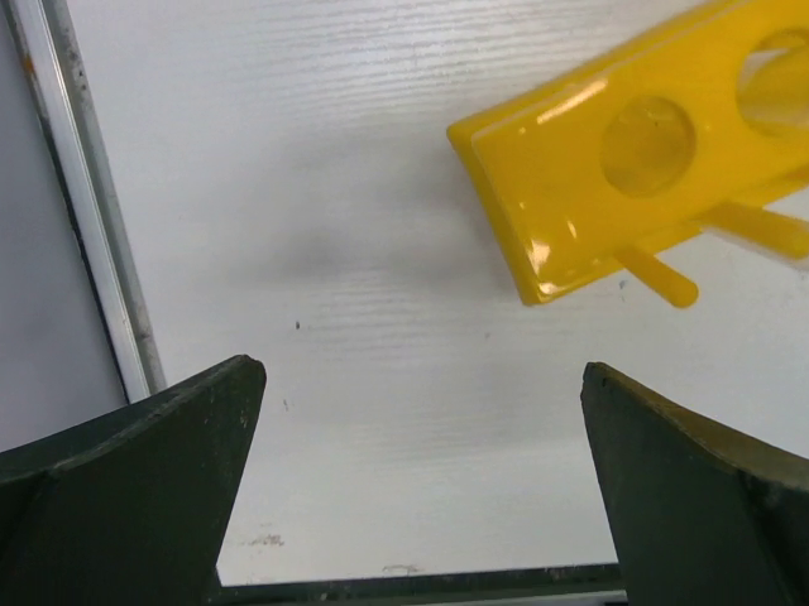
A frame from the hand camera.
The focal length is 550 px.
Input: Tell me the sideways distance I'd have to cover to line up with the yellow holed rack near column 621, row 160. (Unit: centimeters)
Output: right 4.7 centimeters
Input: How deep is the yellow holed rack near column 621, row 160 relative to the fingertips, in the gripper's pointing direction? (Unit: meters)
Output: 0.025 meters
